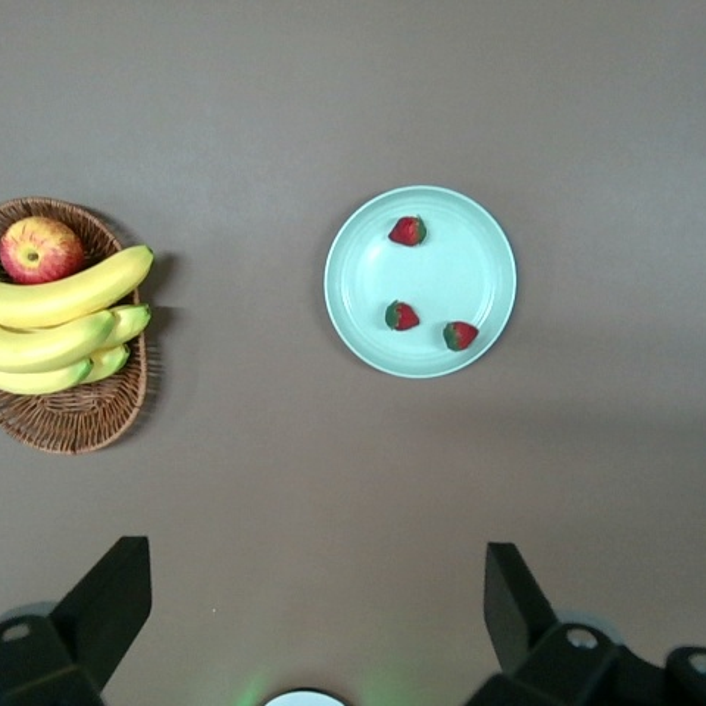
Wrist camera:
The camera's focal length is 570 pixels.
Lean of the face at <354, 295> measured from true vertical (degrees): 70
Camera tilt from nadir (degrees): 11
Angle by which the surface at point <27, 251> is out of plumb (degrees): 81
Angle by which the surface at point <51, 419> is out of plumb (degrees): 63
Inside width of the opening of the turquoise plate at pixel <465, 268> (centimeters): 18.8
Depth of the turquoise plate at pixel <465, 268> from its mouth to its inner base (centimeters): 1.9
